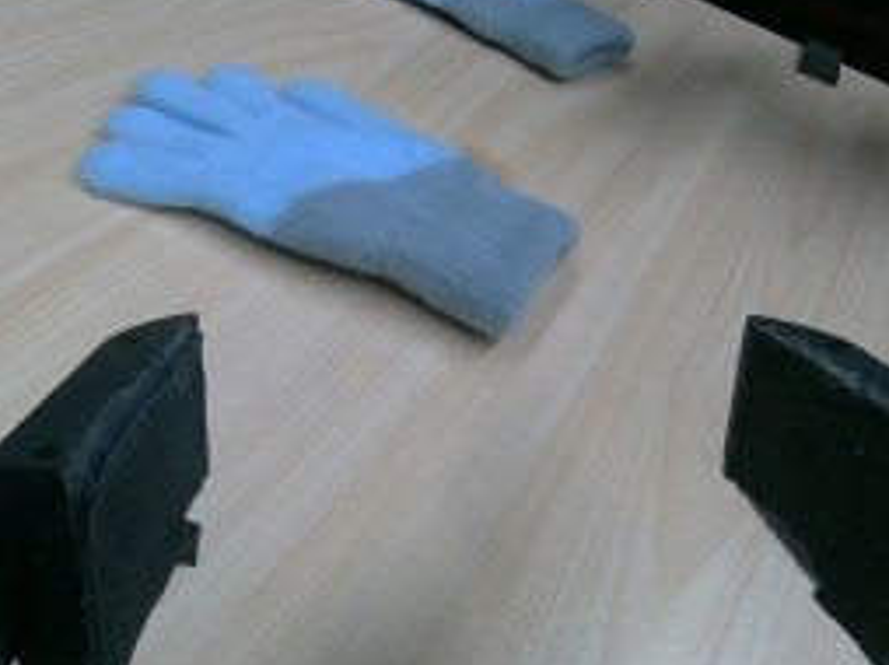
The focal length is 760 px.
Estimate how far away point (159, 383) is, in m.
0.084
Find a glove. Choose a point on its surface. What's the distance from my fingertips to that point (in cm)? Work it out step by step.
Where the fingertips would meet: at (467, 365), depth ≈ 11.4 cm
Glove: at (281, 159), depth ≈ 21.1 cm
Ahead = object depth − fingertip depth = 21.1 − 11.4 = 9.7 cm
Right of the fingertips ≈ -4.3 cm
Down from the fingertips ≈ -5.1 cm
Distance = √(ahead² + right² + down²) = √(9.7² + (-4.3)² + (-5.1)²) = 11.8 cm
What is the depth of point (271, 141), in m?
0.218
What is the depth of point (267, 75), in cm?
26.1
